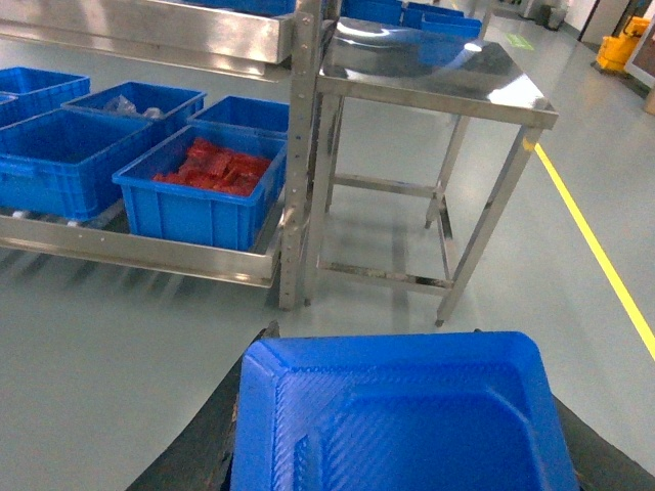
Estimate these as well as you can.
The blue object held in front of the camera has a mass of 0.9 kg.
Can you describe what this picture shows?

A blue object is held close to the camera in a work area with a grey floor, a metal table, and a metal rack holding blue bins.

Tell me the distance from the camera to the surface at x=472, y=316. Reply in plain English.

Approximately 4.9ft.

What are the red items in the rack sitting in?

The red items are in a blue plastic bin.

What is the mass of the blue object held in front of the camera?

0.9 kg

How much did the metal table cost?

Can't tell from the photo.

